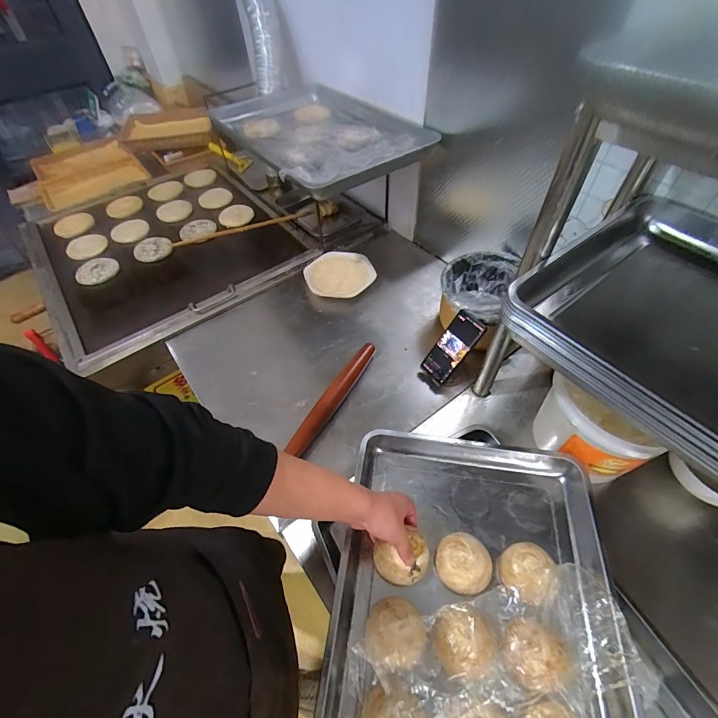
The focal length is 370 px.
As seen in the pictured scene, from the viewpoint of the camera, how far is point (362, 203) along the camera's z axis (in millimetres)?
1570

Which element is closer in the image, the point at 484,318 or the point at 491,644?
the point at 491,644

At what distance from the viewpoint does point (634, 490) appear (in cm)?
74.7

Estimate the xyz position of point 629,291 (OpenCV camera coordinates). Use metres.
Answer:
(0.526, -0.130, 0.713)

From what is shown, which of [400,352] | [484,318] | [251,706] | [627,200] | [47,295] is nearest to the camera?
[251,706]

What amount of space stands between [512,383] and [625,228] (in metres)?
0.420

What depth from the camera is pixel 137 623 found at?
0.880ft

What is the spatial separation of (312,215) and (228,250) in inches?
15.36

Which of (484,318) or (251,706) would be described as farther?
(484,318)

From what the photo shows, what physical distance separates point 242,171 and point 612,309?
2.390m

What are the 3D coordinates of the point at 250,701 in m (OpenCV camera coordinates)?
(-0.115, 0.364, 0.390)

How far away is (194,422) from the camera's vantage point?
369 mm

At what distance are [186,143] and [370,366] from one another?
187.9 centimetres

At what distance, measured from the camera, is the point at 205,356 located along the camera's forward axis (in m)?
0.992

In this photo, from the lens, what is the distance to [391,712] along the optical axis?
46.8cm

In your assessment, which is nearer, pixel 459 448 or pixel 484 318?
pixel 459 448

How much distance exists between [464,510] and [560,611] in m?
0.189

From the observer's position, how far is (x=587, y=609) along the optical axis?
20.81 inches

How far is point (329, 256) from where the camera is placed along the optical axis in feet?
4.262

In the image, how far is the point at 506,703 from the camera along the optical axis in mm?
472

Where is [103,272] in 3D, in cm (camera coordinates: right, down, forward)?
(-84.7, -28.5, 121.5)

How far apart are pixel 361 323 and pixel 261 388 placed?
1.114 ft

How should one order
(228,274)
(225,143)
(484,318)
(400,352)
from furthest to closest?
1. (225,143)
2. (228,274)
3. (400,352)
4. (484,318)
